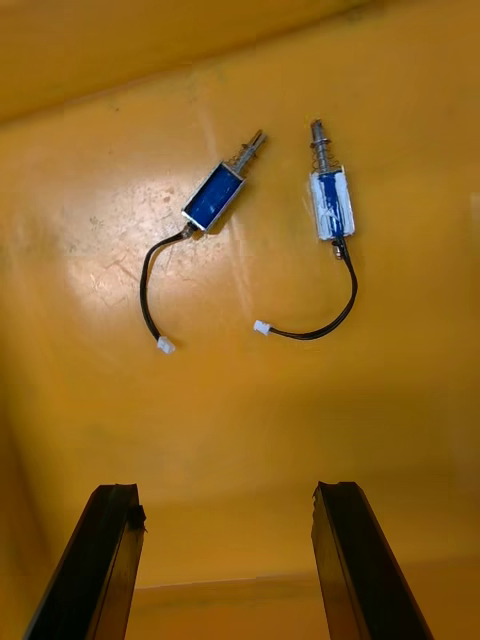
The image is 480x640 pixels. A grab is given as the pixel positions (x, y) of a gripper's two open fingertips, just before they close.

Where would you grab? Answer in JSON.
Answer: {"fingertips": [[290, 224], [373, 207]]}

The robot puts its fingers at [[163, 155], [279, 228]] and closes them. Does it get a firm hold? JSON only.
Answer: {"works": true}

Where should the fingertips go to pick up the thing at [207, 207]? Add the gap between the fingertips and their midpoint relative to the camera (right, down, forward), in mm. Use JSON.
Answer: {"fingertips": [[198, 155], [261, 205]], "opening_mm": 38, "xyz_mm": [0, -61, 183]}

